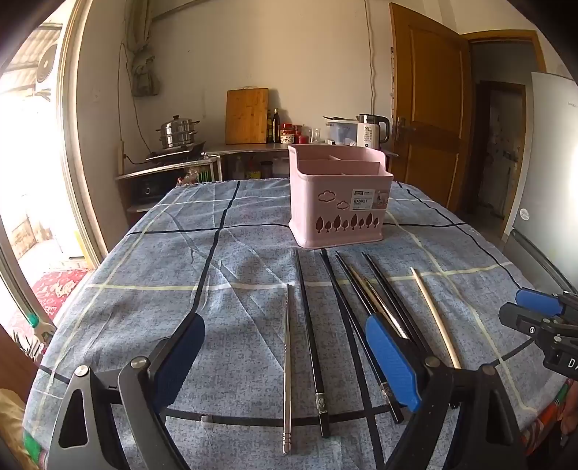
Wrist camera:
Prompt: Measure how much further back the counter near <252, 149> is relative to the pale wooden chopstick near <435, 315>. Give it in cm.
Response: 107.8 centimetres

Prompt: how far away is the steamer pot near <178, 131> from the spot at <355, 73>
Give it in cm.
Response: 138.2 centimetres

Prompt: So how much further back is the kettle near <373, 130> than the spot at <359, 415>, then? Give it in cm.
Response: 107.8 centimetres

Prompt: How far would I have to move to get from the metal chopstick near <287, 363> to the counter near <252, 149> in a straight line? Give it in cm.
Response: 129.6 centimetres

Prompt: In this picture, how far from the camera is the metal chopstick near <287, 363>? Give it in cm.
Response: 16.8 centimetres

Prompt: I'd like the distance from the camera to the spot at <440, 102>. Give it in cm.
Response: 116.1 centimetres

